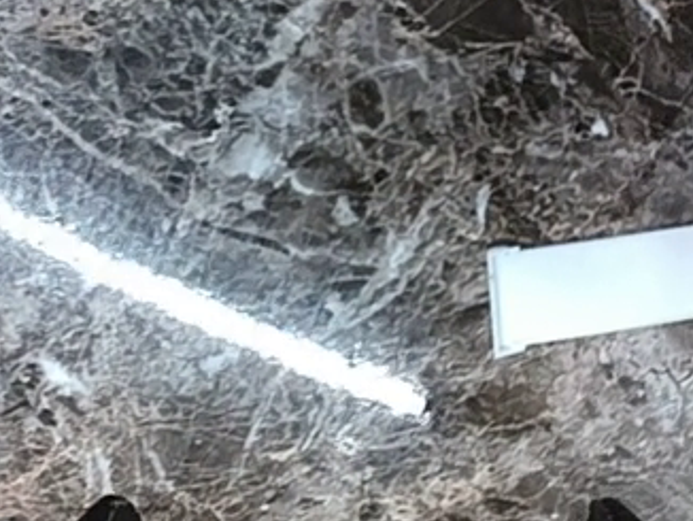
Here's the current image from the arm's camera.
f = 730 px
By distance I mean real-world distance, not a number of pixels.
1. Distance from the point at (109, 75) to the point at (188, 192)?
32 millimeters
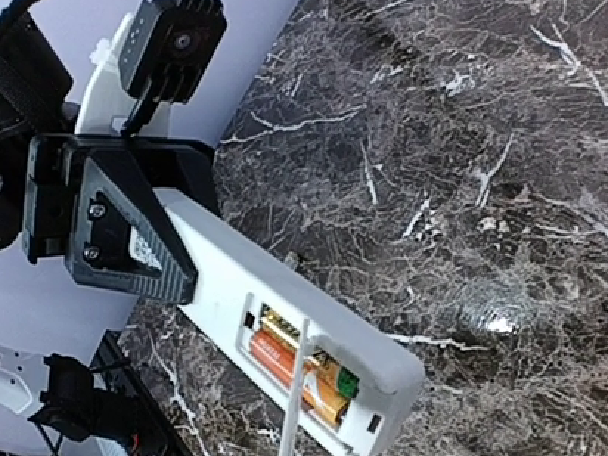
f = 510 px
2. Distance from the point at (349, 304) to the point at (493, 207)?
152 millimeters
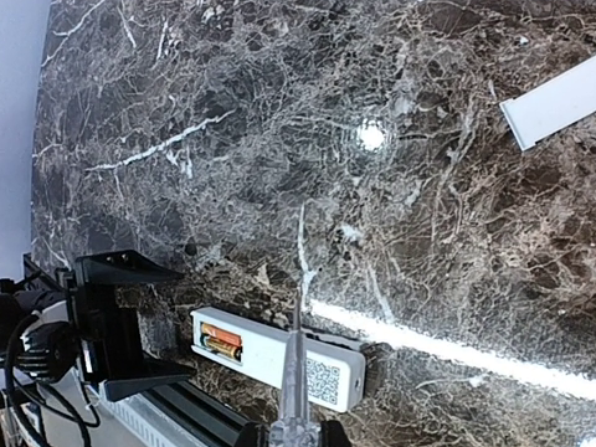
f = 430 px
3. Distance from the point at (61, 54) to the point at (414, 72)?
571 millimeters
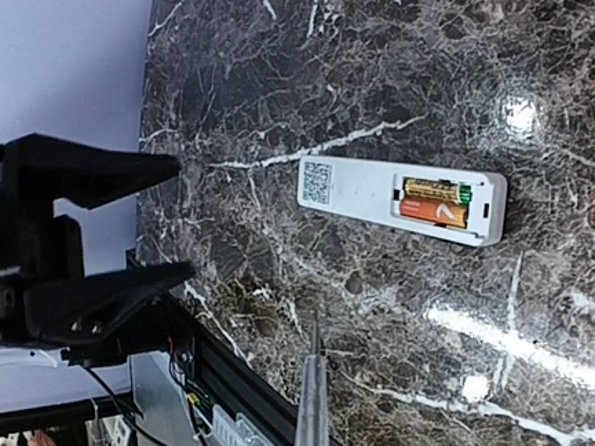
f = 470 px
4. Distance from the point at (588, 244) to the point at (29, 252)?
255 millimeters
